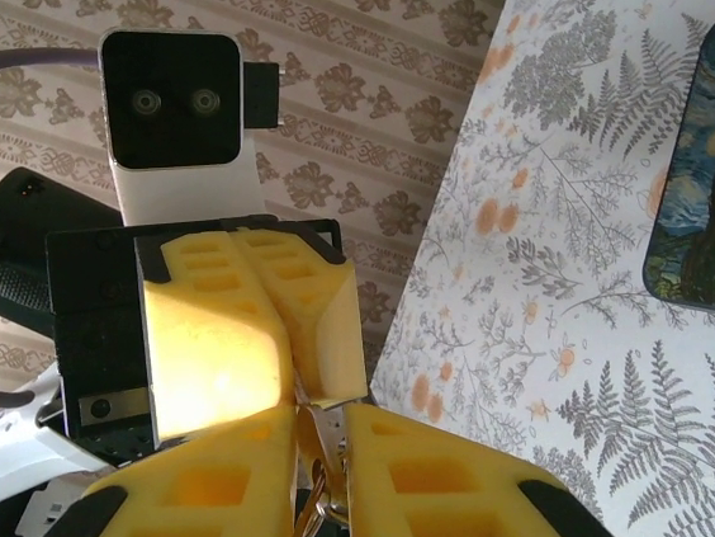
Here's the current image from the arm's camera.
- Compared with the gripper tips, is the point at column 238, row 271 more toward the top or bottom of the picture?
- top
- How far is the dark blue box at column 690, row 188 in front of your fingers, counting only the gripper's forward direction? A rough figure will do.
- 5 in
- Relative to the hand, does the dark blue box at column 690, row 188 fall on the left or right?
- right
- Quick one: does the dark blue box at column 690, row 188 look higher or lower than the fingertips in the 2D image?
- higher
